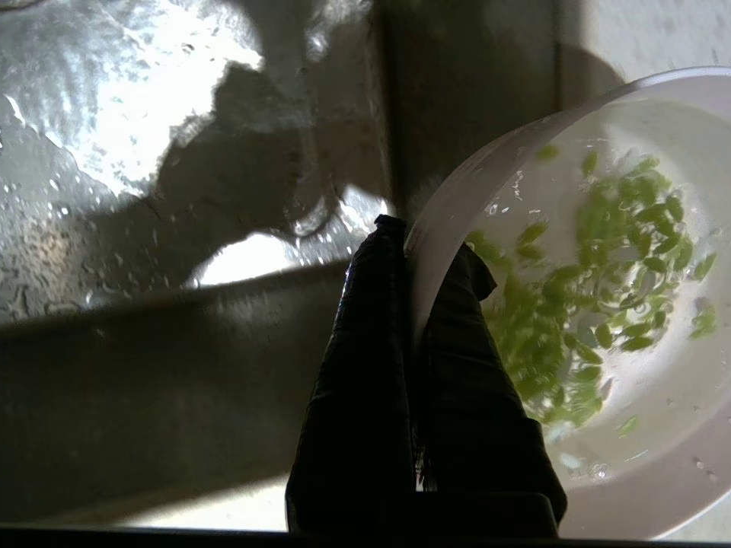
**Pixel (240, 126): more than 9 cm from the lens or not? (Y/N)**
Y

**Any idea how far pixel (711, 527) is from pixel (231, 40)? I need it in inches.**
I'd say 14.1 in.

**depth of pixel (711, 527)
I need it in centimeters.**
Roughly 28.9 cm from the viewpoint.

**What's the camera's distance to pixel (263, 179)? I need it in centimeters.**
It's roughly 19.5 cm from the lens.

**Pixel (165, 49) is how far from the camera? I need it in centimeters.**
That's 17.7 cm.

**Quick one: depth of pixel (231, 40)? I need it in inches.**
6.8 in, roughly.

